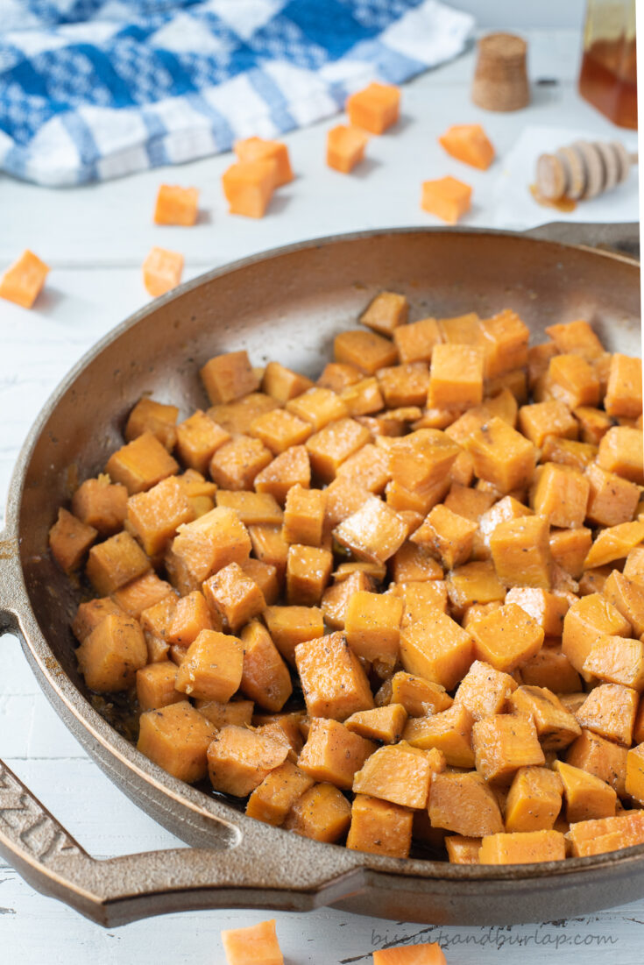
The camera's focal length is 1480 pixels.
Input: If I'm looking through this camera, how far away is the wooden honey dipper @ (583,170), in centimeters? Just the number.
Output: 70.9
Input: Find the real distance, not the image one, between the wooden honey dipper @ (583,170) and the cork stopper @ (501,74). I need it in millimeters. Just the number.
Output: 94
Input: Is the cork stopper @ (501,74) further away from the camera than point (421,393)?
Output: Yep
